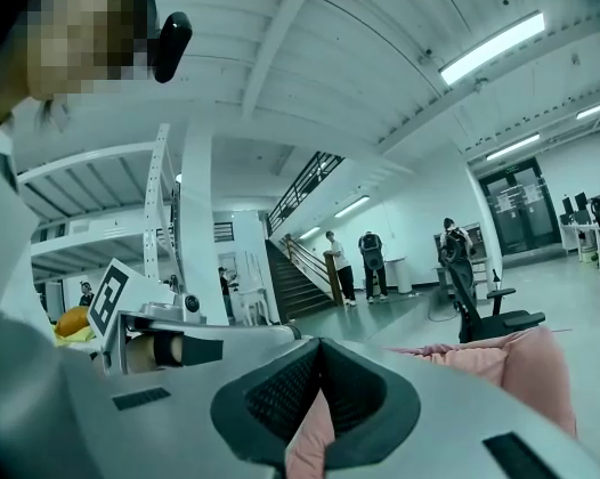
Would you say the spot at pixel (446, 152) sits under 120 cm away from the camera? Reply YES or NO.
NO

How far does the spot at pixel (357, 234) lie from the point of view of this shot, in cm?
roughly 426 cm

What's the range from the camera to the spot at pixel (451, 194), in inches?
roughly 94 in

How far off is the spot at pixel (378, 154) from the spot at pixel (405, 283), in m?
roughly 2.43 m

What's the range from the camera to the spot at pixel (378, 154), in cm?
roughly 237 cm

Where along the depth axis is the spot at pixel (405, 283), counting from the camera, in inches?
roughly 115 in

